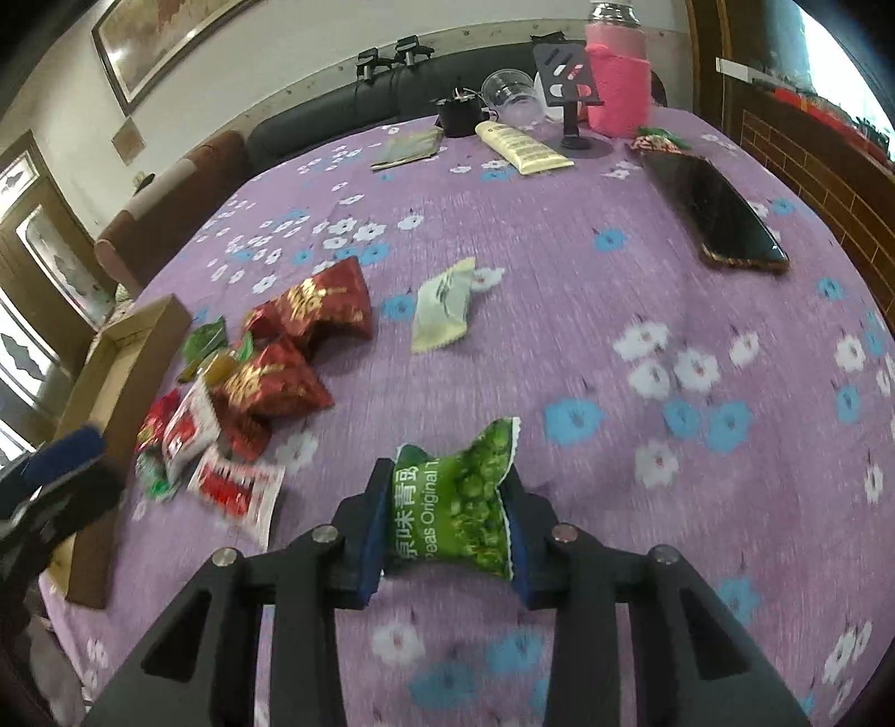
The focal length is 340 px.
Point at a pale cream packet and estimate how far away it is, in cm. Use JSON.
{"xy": [442, 308], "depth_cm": 16.6}
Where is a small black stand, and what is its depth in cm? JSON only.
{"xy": [571, 95], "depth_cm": 23.8}
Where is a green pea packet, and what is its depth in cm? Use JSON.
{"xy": [456, 504], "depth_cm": 9.4}
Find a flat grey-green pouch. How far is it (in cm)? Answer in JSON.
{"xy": [409, 149], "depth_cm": 36.3}
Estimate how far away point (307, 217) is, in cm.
32.1
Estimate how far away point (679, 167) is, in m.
0.204
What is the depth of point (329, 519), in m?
0.133
